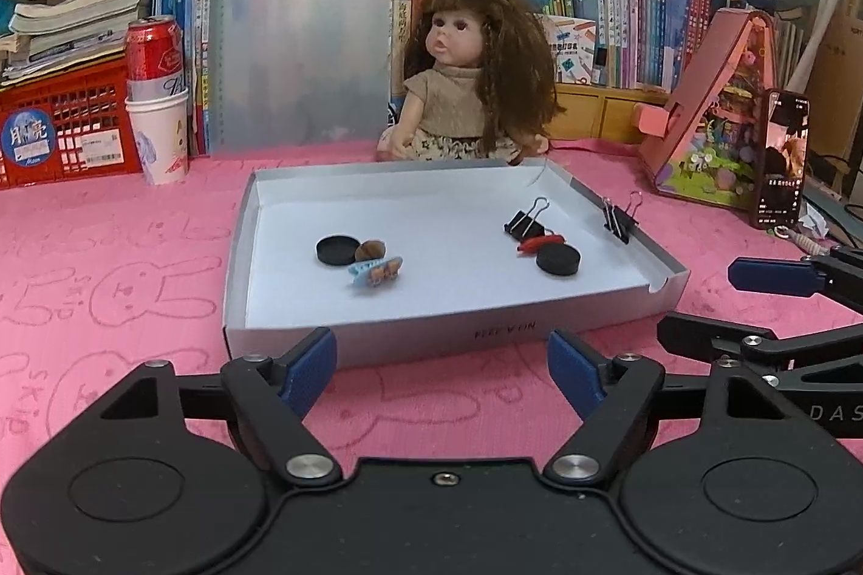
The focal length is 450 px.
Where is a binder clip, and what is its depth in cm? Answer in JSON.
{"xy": [621, 222], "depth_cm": 36.4}
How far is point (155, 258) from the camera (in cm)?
30.9
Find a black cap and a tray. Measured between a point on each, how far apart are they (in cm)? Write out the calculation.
Black cap: pixel (337, 249), depth ~ 33.2 cm
Tray: pixel (463, 293), depth ~ 30.9 cm
Gap across the image ~ 9.7 cm
Depth gap = 33.2 - 30.9 = 2.3 cm
Distance = sqrt(gap across the image**2 + depth gap**2) = sqrt(9.7**2 + 2.3**2) = 10.0 cm
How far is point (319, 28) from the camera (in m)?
0.506
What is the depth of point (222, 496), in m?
0.048
